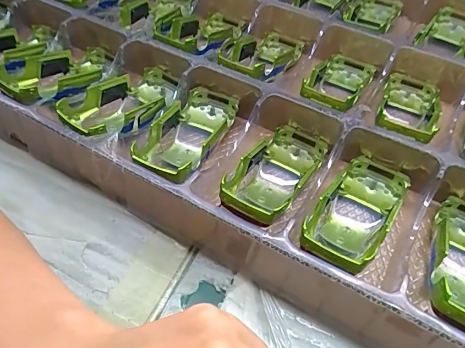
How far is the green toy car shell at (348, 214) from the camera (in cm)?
29.6
